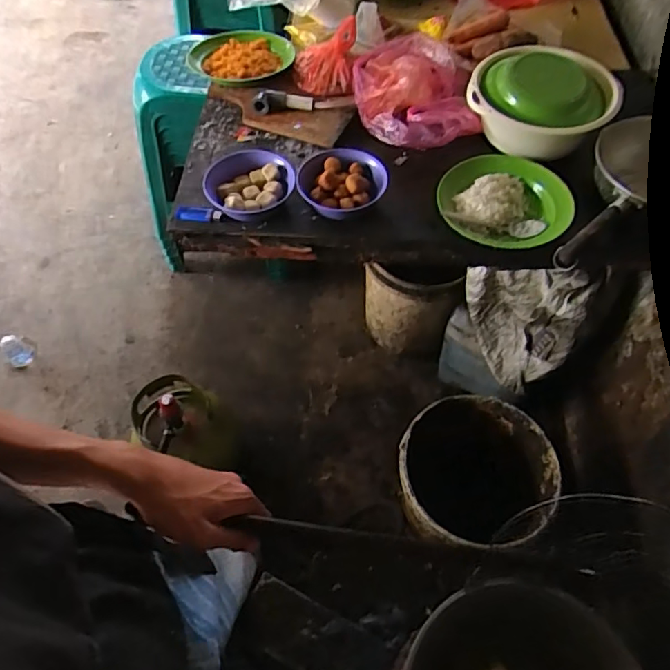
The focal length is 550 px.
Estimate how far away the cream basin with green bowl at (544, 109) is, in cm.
96.4
